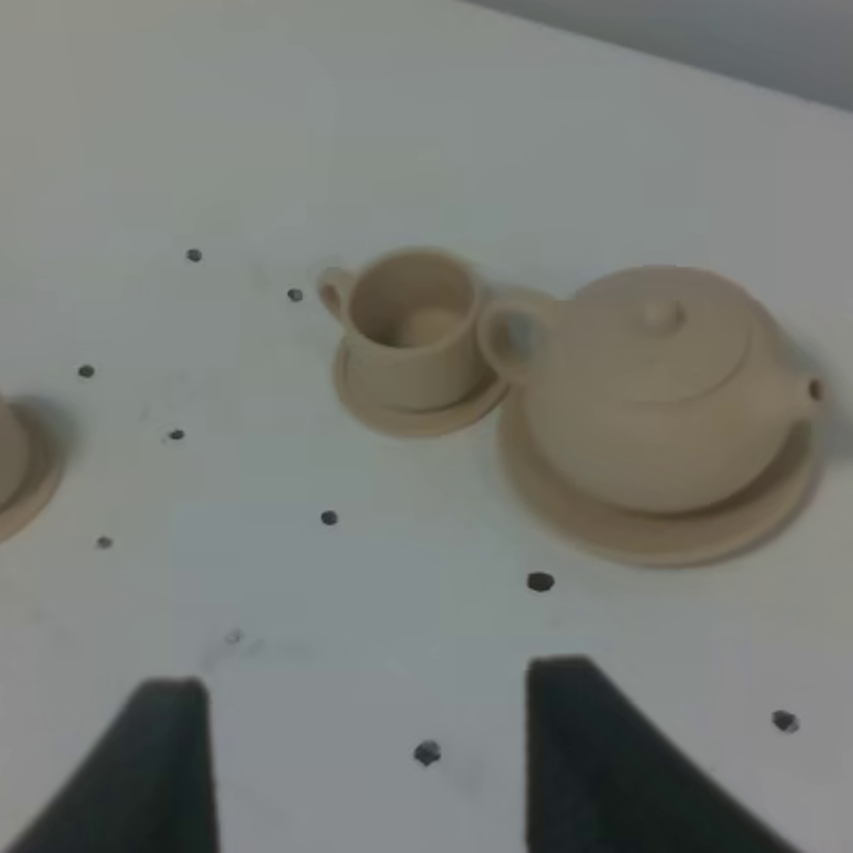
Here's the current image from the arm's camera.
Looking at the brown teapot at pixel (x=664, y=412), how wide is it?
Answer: 3.3 inches
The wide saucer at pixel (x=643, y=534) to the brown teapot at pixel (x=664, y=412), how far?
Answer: 2.1 inches
